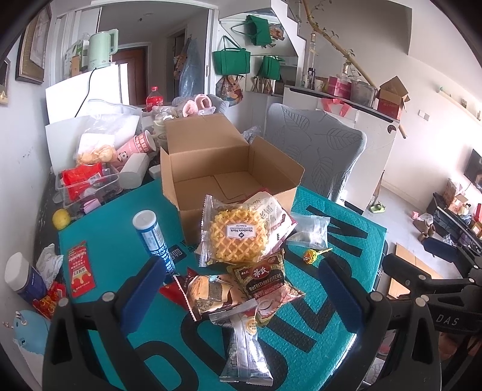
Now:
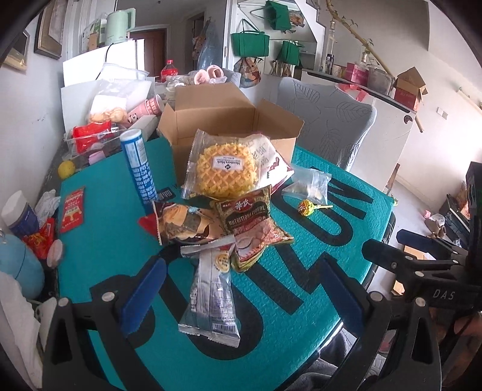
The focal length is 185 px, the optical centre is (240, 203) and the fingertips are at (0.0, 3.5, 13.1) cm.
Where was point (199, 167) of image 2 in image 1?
[213, 236]
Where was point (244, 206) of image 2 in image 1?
[261, 273]
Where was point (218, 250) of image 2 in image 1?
[246, 317]
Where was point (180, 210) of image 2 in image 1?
[203, 282]
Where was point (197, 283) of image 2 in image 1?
[236, 348]
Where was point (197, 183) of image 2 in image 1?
[213, 252]
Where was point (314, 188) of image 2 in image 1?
[316, 235]
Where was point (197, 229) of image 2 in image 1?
[221, 297]
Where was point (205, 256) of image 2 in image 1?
[237, 325]
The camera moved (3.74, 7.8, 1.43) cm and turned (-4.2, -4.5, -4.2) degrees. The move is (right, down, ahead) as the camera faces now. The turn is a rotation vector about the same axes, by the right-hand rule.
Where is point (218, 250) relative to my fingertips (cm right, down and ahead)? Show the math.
Same point in image 1: (246, 317)
Lens distortion: too large to triangulate
Depth ≈ 19.5 cm
Right of the camera ≈ -2.4 cm
Down from the camera ≈ 5.1 cm
From the fingertips = (right, down, depth) - fingertips = (-2.4, 5.1, 19.5) - (0.0, 3.5, 13.1) = (-2.4, 1.6, 6.4) cm
Is that point where the fingertips would close? no
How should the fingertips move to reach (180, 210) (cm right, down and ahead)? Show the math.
Same point in image 1: (203, 282)
Lens distortion: too large to triangulate
Depth ≈ 23.1 cm
Right of the camera ≈ -7.7 cm
Down from the camera ≈ 1.0 cm
From the fingertips = (right, down, depth) - fingertips = (-7.7, 1.0, 23.1) - (0.0, 3.5, 13.1) = (-7.7, -2.5, 10.0) cm
Is that point where the fingertips would close? no
